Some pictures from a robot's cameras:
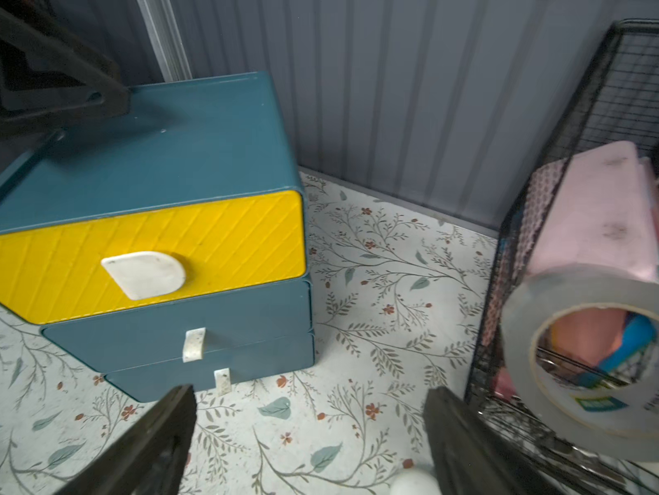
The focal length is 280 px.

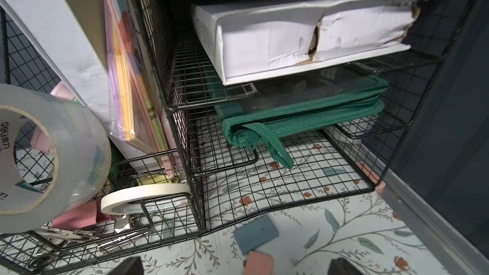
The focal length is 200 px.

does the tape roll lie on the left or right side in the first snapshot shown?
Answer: Right
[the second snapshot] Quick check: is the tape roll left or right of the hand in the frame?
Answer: Left
